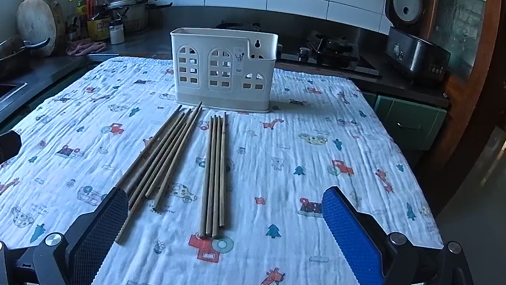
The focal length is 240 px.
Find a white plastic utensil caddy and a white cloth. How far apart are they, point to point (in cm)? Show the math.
White plastic utensil caddy: at (222, 69), depth ~ 42.3 cm
White cloth: at (321, 135), depth ~ 39.5 cm
Offset in the image plane ~ 21.1 cm
Depth offset = 42.3 - 39.5 = 2.8 cm
Distance = sqrt(offset in the image plane**2 + depth offset**2) = sqrt(21.1**2 + 2.8**2) = 21.3 cm
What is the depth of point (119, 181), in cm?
28.6
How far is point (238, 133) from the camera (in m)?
0.393
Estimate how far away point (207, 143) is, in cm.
37.2
